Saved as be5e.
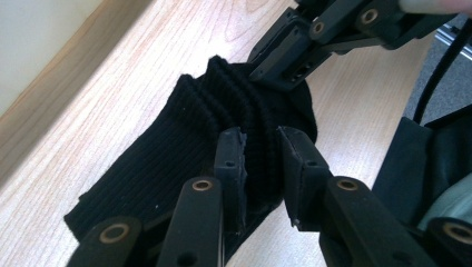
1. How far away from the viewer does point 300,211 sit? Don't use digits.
eight centimetres
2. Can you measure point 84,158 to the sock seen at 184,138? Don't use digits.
seven centimetres
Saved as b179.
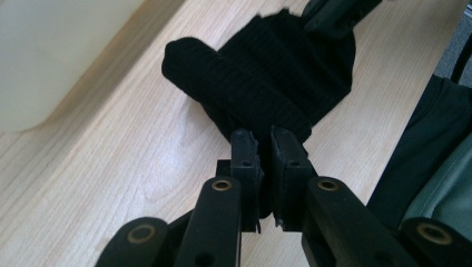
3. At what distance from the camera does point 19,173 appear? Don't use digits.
fifteen centimetres
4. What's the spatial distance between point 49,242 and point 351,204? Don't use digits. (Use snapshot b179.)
eighteen centimetres
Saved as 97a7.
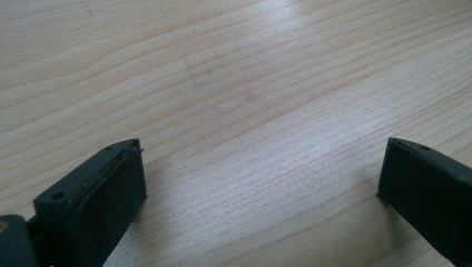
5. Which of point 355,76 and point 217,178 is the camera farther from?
point 355,76
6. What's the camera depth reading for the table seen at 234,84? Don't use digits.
twelve centimetres
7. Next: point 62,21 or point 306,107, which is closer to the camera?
point 306,107
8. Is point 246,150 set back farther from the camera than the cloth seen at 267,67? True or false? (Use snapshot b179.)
false
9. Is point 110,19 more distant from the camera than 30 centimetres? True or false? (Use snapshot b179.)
false
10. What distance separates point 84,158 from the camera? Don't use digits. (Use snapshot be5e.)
fourteen centimetres
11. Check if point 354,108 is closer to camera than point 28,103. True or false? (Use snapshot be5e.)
false
